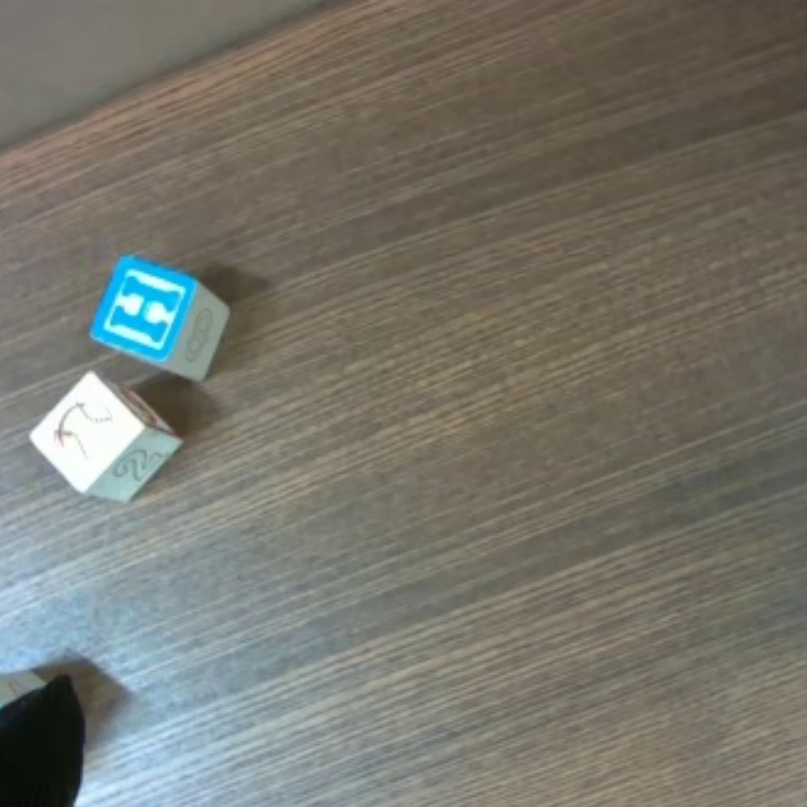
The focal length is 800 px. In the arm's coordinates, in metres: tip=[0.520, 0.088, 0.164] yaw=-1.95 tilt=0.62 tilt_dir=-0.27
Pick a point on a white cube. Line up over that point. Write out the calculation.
White cube: at (106, 438)
Where the gripper would land: (507, 639)
Offset right in the image ≈ -0.130 m
Offset up in the image ≈ 0.064 m
Image right, in the arm's axes = (cos(yaw), sin(yaw)) = (cos(-1.95), sin(-1.95)) = (-0.370, -0.929)
Image up, in the arm's axes = (-sin(yaw), cos(yaw)) = (0.929, -0.370)
Move = offset right × image right + offset up × image up = -0.130 × (-0.370, -0.929) + 0.064 × (0.929, -0.370) = (0.108, 0.097) m
New position = tip + move = (0.520, 0.088) + (0.108, 0.097) = (0.628, 0.185) m
Length of the move = √(0.108² + 0.097²) = 0.145 m
Lined up before moving (within 0.02 m)? 0.145 ≥ 0.02, so no
